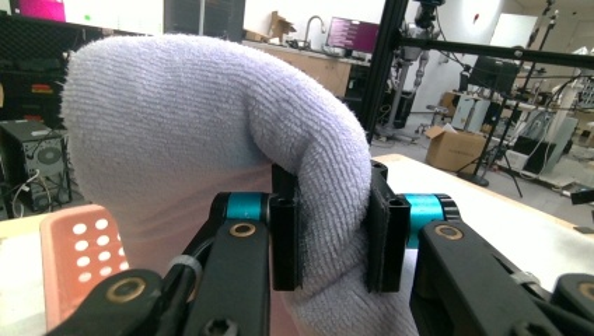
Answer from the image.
Camera-to-thick folded towel near [210, 133] range in cm? A rough figure will do. Number only.
=> 9
Depth to the spot at pixel [328, 153], please. I need it in cm. A rough figure will do. Number only.
=> 8
Which of these two is further from the camera: the spot at pixel [27, 193], the spot at pixel [34, 95]?
=> spot at pixel [34, 95]
Can you measure the thick folded towel near [210, 133] to the spot at pixel [27, 193] in cm? A rough figure will do. Number only.
=> 165
What is the depth value of the spot at pixel [296, 258] in cm? A rough figure will do. Number only.
=> 8
Let me know whether the spot at pixel [496, 21] is farther from the camera than 180 cm.
=> Yes
